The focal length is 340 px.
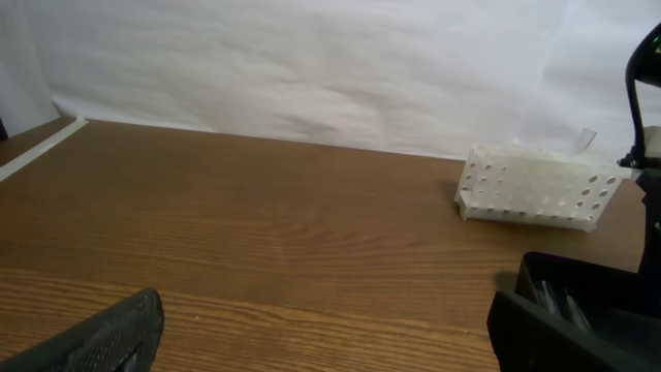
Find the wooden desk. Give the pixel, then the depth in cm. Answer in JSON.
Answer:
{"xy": [258, 227], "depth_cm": 41.0}

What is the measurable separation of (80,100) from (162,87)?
0.605 ft

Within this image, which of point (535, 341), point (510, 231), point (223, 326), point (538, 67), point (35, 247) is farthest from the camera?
point (538, 67)

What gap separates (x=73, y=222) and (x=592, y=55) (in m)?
0.772

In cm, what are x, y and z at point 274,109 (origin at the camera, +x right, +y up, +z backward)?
(-9.1, 14.4, -62.0)

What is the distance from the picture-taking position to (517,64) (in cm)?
54.0

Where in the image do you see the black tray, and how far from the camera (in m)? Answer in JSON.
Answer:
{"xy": [599, 274], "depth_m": 0.329}

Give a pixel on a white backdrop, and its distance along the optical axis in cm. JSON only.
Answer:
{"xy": [310, 63], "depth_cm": 57.4}

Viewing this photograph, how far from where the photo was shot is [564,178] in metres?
0.428

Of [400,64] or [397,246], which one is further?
[400,64]

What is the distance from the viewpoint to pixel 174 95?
63.0 cm

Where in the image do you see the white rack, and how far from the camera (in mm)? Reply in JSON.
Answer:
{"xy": [538, 186], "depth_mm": 436}

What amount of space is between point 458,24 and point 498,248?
349 mm

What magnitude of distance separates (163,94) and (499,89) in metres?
0.604

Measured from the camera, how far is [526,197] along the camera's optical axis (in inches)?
17.57

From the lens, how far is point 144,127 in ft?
2.146

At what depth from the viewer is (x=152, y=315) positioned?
94 mm

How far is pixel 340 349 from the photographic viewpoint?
27.7 centimetres

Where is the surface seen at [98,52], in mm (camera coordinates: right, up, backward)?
(-409, 246, -604)

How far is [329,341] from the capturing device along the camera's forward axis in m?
0.283

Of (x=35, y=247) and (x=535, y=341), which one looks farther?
(x=35, y=247)
